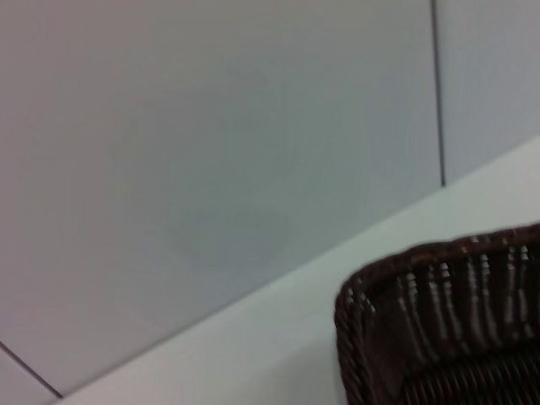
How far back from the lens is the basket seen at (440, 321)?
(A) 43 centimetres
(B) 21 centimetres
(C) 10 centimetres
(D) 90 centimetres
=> A
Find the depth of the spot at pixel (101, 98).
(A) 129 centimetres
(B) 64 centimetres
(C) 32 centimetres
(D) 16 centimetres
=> C
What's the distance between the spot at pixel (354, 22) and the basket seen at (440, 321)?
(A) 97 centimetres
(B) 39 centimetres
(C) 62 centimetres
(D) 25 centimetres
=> D
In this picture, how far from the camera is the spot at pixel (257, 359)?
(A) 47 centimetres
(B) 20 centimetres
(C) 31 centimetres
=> A
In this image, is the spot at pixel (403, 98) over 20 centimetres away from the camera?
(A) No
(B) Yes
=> B
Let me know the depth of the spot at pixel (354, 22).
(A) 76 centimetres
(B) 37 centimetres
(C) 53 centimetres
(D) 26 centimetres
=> B
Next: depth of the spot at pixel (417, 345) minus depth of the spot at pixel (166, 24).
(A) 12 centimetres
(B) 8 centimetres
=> A
